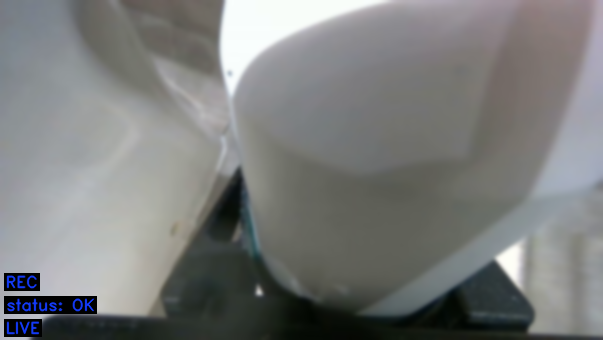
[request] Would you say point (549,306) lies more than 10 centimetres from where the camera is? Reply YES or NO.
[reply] YES.
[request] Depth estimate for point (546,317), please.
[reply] 34.2 centimetres.
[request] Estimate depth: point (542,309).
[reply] 34.4 centimetres.
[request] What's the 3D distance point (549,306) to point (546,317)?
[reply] 1.3 centimetres.
